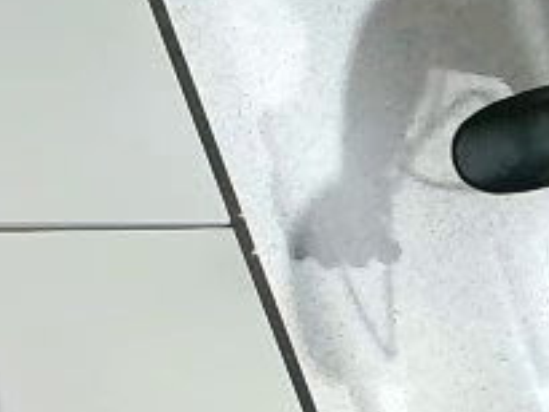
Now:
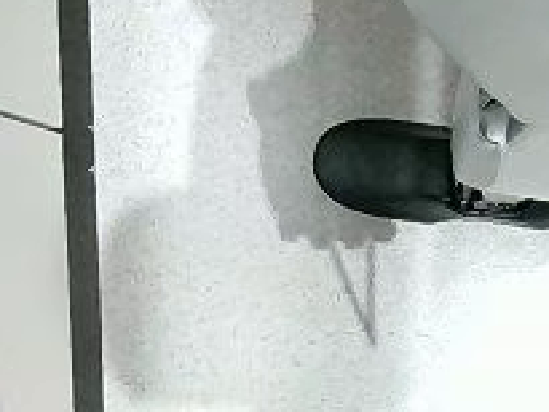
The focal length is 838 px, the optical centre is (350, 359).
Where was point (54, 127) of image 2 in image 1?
[224, 223]
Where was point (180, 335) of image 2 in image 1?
[383, 371]
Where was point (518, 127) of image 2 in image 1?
out of view
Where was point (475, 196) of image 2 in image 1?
out of view
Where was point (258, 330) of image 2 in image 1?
[453, 339]
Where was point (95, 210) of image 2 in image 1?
[269, 285]
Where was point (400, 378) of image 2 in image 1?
out of view
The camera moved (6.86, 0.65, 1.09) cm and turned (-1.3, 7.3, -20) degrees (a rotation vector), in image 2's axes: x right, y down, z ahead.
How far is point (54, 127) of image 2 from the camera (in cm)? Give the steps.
In image 1: (224, 223)
Lens distortion: too large to triangulate
Estimated depth ≈ 51.9 cm
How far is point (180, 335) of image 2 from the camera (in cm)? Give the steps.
In image 1: (383, 371)
Lens distortion: small
Without the rotation = (383, 371) rotated by (1.3, -7.3, 20) degrees = (275, 344)
Shift in x = 275 − 180 = 95 px
Pixels from centre = 275 − 350 = -75 px
Depth = (focal length × move right − pixels from centre × move ahead) ÷ shift = (838 × 6.86 − (-75) × 1.09) ÷ 95 = (5748.68 − (-81.75)) ÷ 95 = 5830.43 ÷ 95 = 61.4 cm
